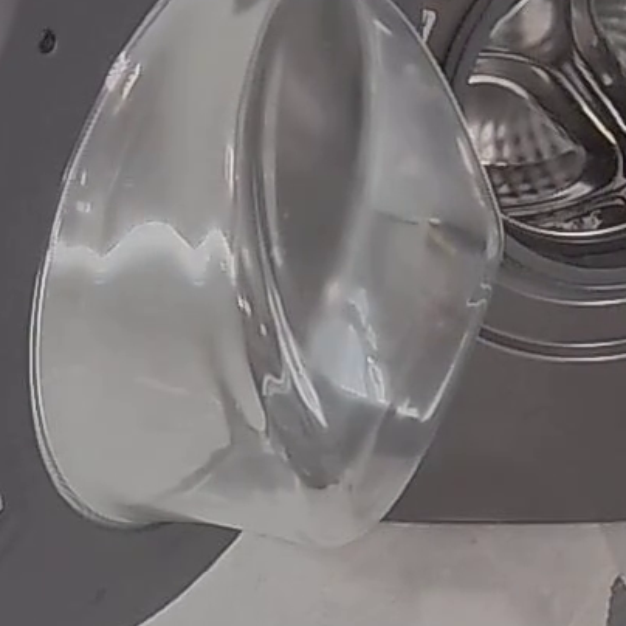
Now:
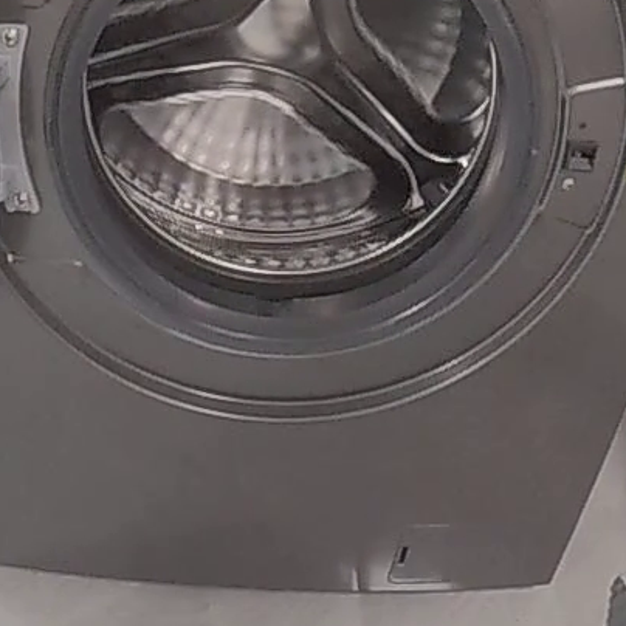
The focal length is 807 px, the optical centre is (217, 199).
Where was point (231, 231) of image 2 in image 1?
[514, 200]
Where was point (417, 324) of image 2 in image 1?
out of view
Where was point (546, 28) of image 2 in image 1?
out of view
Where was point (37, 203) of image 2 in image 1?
hidden
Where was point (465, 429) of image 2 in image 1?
out of view
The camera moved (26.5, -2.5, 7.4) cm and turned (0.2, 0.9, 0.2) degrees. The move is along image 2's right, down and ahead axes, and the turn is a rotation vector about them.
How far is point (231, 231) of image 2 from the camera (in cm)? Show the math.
Match in image 1: (514, 200)
Lens distortion: too large to triangulate
Estimated depth ≈ 68.6 cm
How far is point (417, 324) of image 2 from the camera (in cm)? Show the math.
Match in image 1: out of view, so can't triangulate
Estimated depth ≈ 57.1 cm
